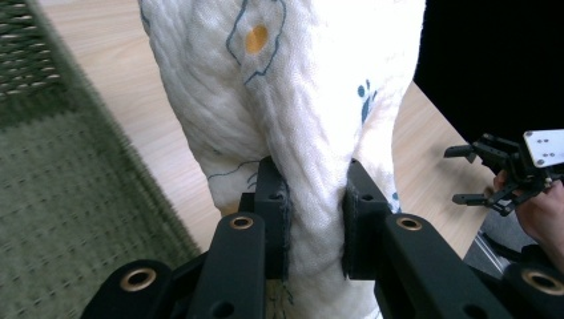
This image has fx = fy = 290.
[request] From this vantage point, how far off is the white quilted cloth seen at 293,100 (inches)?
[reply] 3.1
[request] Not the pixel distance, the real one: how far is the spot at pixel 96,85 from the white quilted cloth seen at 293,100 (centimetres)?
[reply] 33.2
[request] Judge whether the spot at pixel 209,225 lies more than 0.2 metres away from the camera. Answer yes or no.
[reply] Yes
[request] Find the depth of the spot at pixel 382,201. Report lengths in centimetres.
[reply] 7.6
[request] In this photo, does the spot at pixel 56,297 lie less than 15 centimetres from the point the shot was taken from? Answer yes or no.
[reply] No
